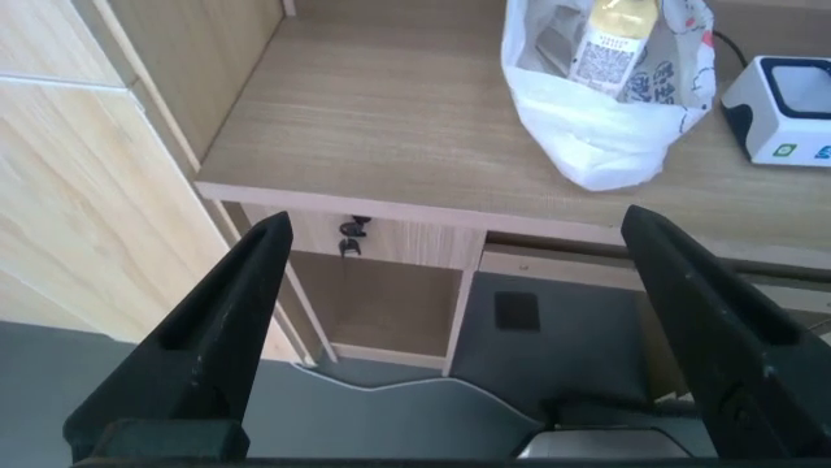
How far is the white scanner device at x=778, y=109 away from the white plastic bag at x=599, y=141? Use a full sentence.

From the white scanner device at x=778, y=109 to the white plastic bag at x=599, y=141 it is 20.7 centimetres.

